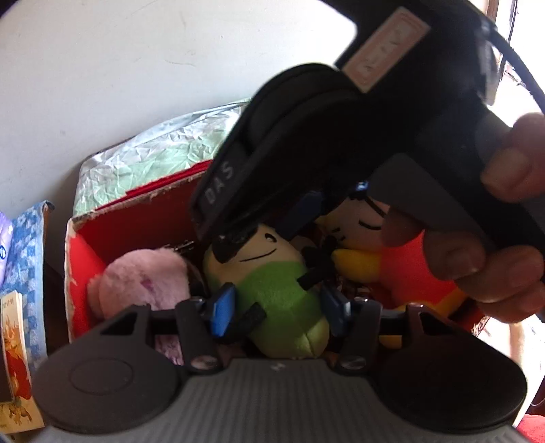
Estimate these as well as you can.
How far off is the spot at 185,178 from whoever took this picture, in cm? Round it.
It's 17 cm away.
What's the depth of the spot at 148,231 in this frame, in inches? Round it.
That's 7 in.
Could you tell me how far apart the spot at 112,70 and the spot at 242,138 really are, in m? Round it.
I get 0.50 m.
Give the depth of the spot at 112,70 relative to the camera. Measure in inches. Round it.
It's about 13 in away.
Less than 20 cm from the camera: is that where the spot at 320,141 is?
Yes
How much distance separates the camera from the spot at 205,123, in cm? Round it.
Looks like 48 cm.
